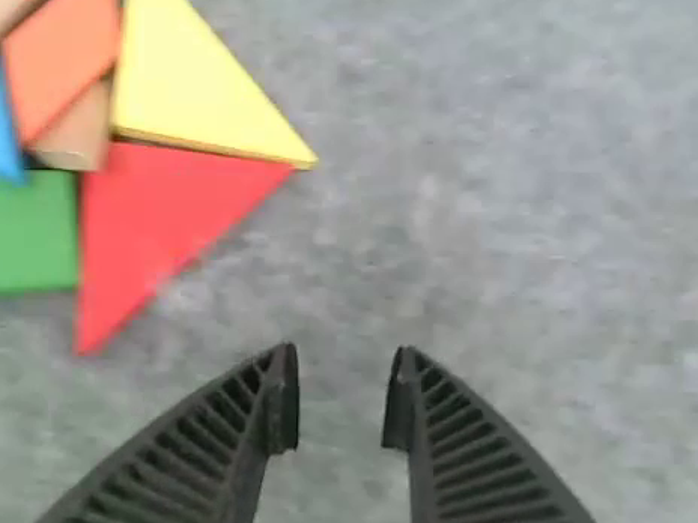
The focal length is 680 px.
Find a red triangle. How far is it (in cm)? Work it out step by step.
Location: (160, 223)
Opposite edges: (104, 170), (189, 263)
Size in pixels = sqrt((189 - 104)^2 + (263 - 170)^2) = 126 px
Actual size: about 4.0 cm
Distance = focal length * actual size / size in pixels = 680 * 4.0 / 126 = 21.6 cm
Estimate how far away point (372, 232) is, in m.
0.25
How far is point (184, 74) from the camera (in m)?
0.23
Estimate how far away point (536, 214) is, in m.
0.28
